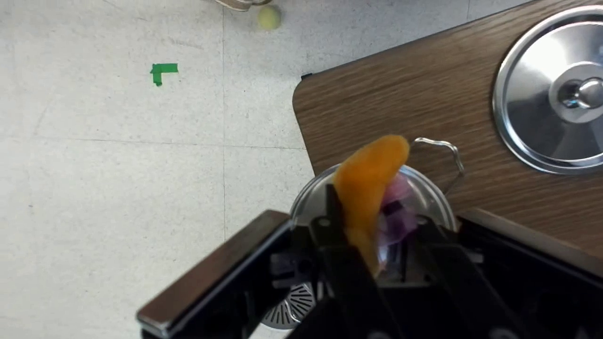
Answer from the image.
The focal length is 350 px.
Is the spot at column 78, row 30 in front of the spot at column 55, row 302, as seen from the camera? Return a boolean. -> true
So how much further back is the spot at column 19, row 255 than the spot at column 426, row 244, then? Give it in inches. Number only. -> 38.9
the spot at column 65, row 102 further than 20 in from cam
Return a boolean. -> true
